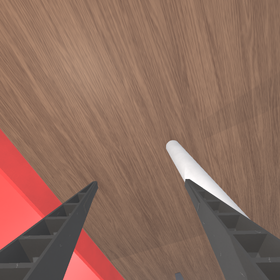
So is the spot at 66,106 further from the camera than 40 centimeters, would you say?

Yep

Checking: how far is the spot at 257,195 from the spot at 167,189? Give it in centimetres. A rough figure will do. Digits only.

71

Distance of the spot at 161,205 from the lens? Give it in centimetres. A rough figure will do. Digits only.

94

